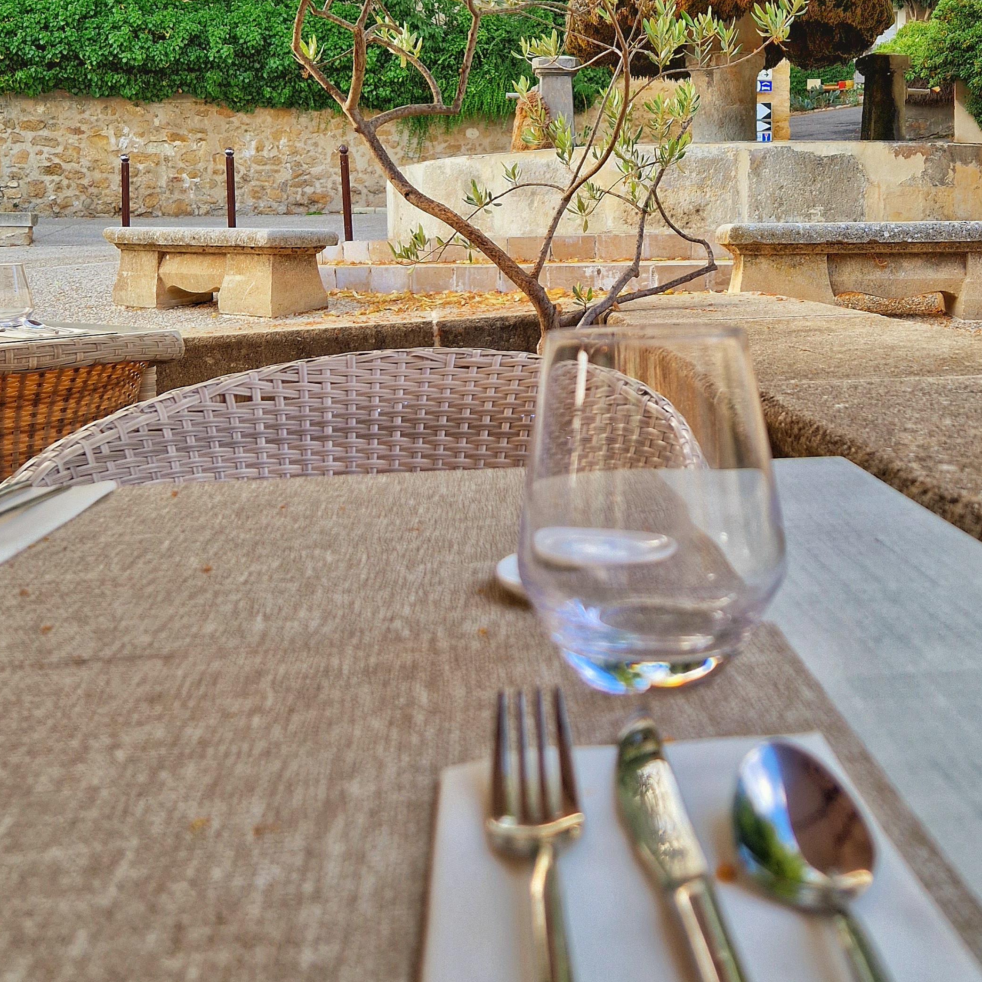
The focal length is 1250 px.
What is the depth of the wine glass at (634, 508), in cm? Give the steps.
Edges: (651, 325), (651, 687)
True span ≈ 12.4 cm
Apparent span = 687 - 325 = 362 px
Depth = focal length × true span / apparent span = 1250 × 12.4 / 362 = 42.8 cm
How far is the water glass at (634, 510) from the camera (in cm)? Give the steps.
Edges: (641, 327), (641, 693)
True span ≈ 12.6 cm
Apparent span = 693 - 327 = 366 px
Depth = focal length × true span / apparent span = 1250 × 12.6 / 366 = 43.0 cm
